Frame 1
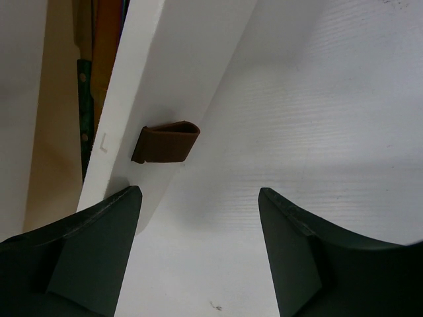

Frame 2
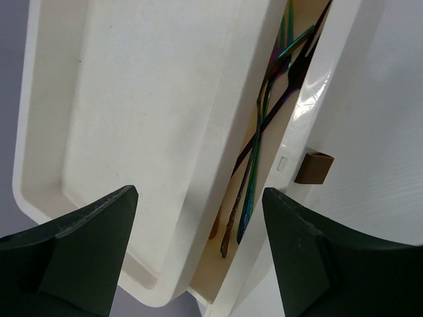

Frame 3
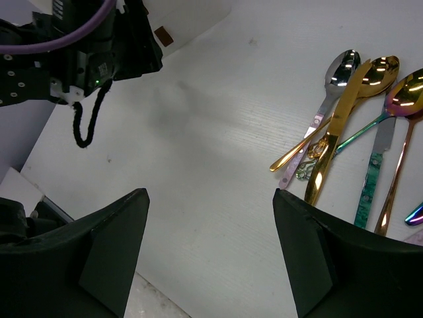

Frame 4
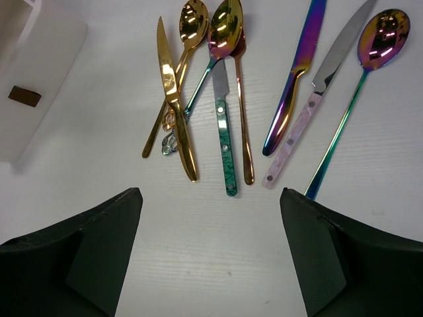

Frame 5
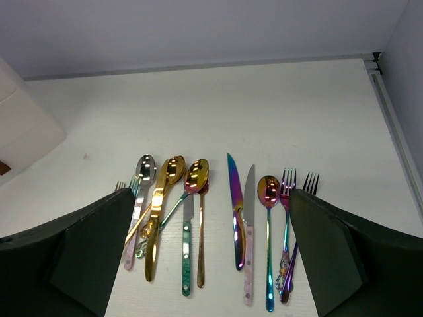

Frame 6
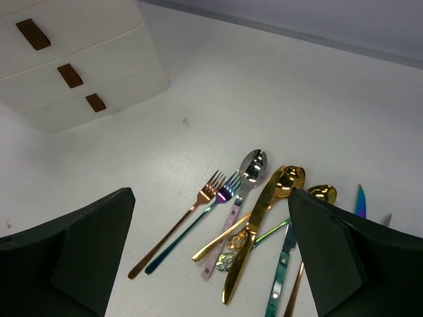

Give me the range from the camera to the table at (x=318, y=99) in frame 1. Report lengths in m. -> The table at (x=318, y=99) in frame 1 sits about 0.206 meters away.
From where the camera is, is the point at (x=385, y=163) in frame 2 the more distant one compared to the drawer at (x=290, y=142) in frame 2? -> yes
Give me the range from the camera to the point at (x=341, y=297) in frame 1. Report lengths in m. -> The depth is 0.062 meters.
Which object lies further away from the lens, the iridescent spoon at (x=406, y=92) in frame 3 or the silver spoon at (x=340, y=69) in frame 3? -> My answer is the silver spoon.
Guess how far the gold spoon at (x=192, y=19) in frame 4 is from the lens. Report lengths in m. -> I'd estimate 0.313 meters.
